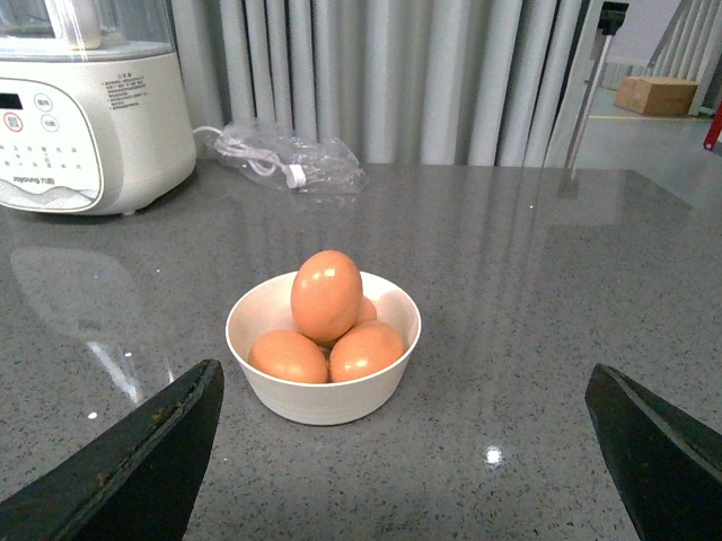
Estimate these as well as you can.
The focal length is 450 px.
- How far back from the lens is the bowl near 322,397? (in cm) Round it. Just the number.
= 24
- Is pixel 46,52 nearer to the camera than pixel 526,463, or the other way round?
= pixel 526,463
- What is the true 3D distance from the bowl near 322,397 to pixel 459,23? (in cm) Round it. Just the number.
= 58
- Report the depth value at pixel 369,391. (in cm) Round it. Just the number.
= 25
